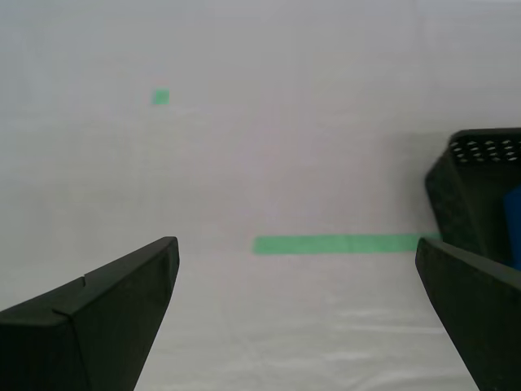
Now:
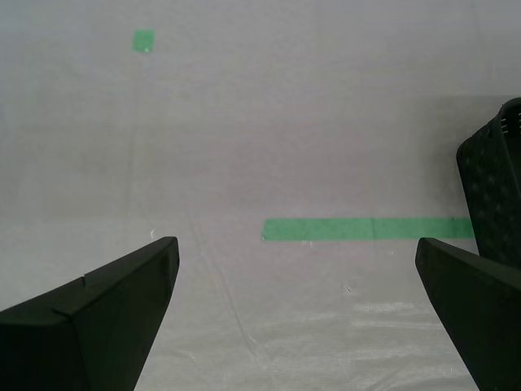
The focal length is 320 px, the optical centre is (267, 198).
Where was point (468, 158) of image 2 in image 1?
[431, 181]
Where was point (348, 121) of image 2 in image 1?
[327, 154]
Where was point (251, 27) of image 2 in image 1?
[246, 82]
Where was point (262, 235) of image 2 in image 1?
[253, 249]
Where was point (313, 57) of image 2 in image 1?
[296, 104]
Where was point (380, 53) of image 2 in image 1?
[354, 99]
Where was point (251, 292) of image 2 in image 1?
[243, 298]
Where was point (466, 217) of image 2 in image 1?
[434, 230]
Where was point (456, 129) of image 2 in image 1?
[422, 159]
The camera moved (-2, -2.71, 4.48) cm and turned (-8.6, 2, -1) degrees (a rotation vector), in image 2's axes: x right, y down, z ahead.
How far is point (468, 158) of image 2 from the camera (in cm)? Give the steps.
Match in image 1: (431, 181)
Lens distortion: small
Corrected for the turn = (431, 181) rotated by (8.6, -2, 1) degrees = (421, 136)
Disparity in x = 421 - 468 = -47 px
Pixels from centre = 421 - 267 = 154 px
Depth = (focal length * move right - pixels from centre * move ahead) / disparity = (320 * (-2) - 154 * 4.48) / (-47) = (-640 - 689.92) / (-47) = -1329.92 / (-47) = 28.3 cm
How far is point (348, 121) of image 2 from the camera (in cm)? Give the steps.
Match in image 1: (327, 154)
Lens distortion: small
Corrected for the turn = (327, 154) rotated by (8.6, -2, 1) degrees = (318, 105)
Disparity in x = 318 - 348 = -30 px
Pixels from centre = 318 - 267 = 51 px
Depth = (focal length * move right - pixels from centre * move ahead) / disparity = (320 * (-2) - 51 * 4.48) / (-30) = (-640 - 228.48) / (-30) = -868.48 / (-30) = 28.9 cm
